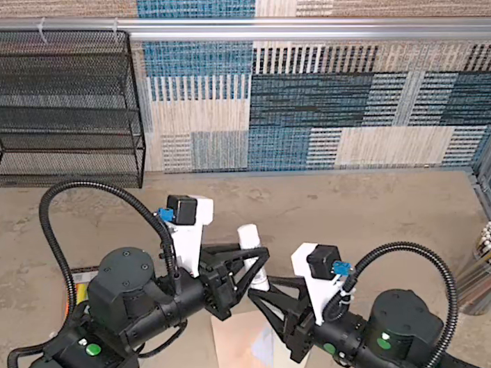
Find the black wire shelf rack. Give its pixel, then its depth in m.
(36, 105), 1.117 m
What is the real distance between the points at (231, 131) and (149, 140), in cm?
18.3
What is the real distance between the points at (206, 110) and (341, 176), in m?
0.352
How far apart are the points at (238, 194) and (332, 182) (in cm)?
21.9
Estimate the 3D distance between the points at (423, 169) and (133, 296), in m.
0.957
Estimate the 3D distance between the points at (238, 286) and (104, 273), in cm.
18.3
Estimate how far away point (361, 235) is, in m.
1.121
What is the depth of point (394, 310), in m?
0.545
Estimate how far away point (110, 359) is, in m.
0.553
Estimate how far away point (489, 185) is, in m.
1.250
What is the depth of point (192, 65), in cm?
105.1
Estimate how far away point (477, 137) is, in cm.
120.3
